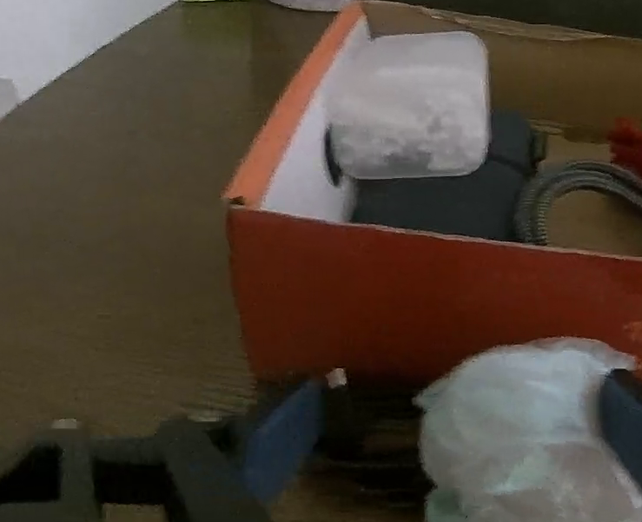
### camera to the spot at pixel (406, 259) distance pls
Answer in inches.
~6.9 in.

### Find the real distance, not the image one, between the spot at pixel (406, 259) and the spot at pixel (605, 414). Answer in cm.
~7.0 cm.

